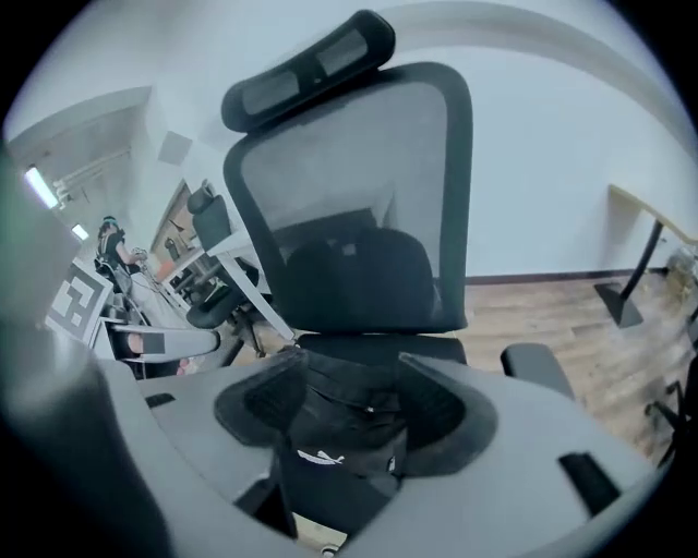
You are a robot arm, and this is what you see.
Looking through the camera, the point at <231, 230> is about 0.901 m away.
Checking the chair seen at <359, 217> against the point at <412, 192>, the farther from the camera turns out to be the chair seen at <359, 217>.
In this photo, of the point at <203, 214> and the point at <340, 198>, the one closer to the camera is the point at <340, 198>.
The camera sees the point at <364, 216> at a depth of 0.288 m.
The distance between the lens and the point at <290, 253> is 0.354 m.
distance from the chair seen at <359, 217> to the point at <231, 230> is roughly 1.004 m
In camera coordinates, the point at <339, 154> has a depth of 0.255 m.
